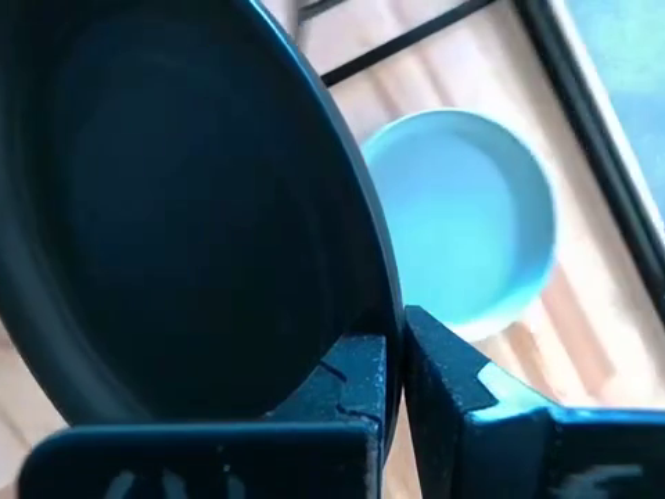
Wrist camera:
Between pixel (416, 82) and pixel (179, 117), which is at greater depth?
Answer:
pixel (416, 82)
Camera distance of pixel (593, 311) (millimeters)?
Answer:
about 396 mm
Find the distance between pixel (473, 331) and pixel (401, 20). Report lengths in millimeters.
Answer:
about 262 mm
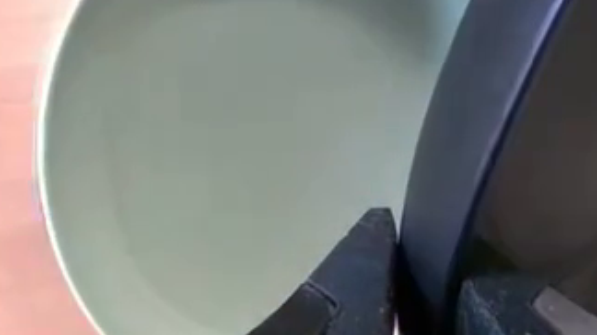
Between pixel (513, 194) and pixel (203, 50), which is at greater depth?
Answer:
pixel (203, 50)
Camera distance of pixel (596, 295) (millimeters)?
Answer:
about 168 mm
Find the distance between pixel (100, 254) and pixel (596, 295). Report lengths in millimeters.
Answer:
about 153 mm
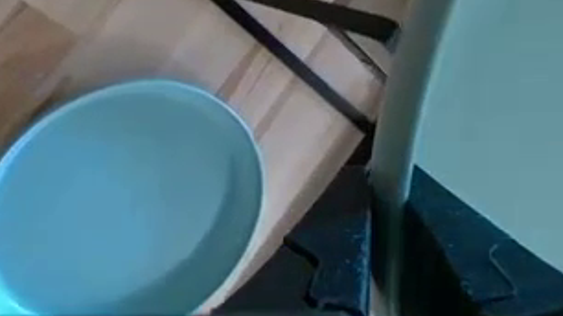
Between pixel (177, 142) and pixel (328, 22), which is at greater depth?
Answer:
pixel (177, 142)
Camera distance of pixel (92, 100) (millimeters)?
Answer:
about 362 mm
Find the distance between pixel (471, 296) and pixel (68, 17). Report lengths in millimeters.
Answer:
about 324 mm
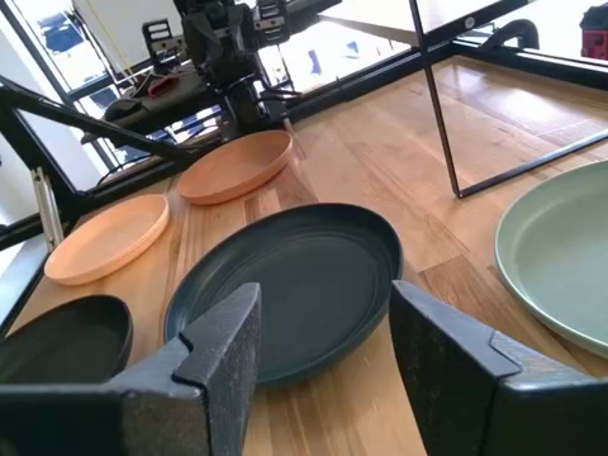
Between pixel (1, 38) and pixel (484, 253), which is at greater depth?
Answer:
pixel (1, 38)
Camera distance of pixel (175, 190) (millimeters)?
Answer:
about 668 mm
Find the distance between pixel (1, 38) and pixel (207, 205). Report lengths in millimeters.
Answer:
about 2950 mm
